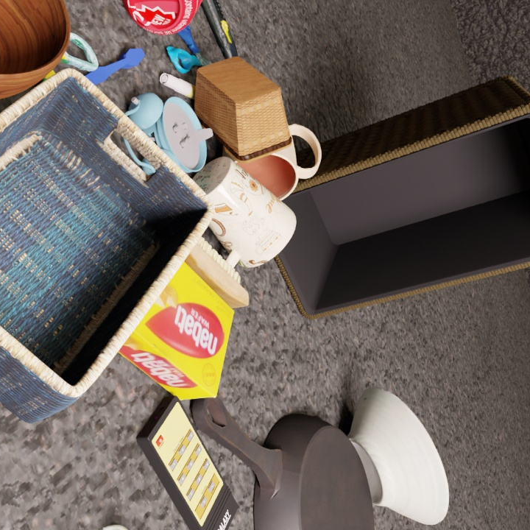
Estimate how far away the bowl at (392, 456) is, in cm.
83.5
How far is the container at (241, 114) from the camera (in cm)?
68.5
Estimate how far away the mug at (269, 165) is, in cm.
75.8
